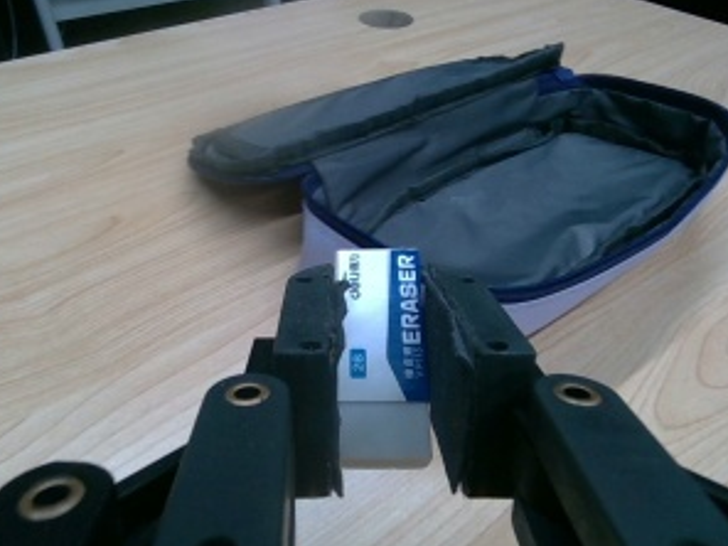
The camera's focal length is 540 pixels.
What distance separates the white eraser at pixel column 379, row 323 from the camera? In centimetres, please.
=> 10.6 centimetres
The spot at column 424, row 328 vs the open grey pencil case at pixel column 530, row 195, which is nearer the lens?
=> the spot at column 424, row 328
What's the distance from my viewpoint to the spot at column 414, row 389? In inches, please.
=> 3.8 inches
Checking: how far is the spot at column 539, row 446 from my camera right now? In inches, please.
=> 2.8 inches
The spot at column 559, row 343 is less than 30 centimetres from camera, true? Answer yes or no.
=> yes
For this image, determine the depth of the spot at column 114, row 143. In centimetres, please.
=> 31.2 centimetres
